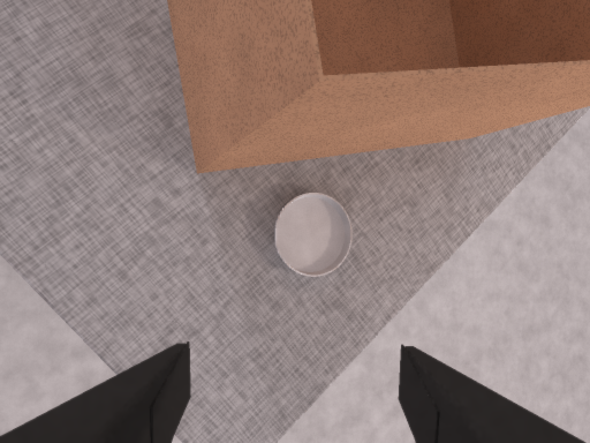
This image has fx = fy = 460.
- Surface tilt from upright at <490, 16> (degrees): 0
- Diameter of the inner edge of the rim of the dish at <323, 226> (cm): 6.3
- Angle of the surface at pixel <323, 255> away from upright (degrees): 90
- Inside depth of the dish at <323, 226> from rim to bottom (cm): 0.8
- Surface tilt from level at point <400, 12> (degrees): 0
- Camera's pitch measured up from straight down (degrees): 21
